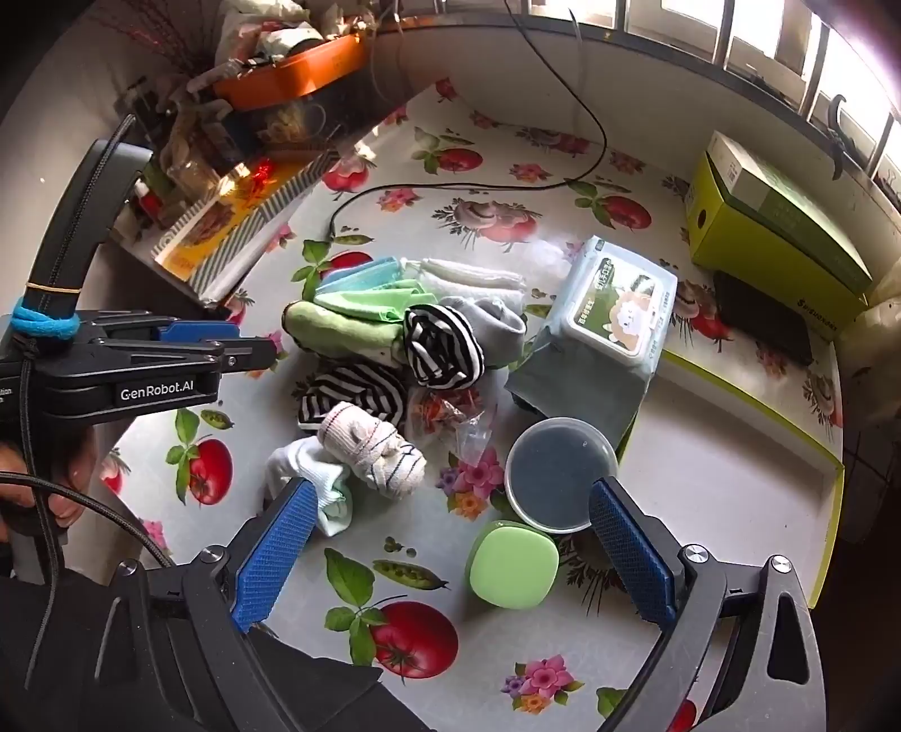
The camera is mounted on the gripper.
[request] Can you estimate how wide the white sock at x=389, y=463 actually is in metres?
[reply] Approx. 0.043 m.
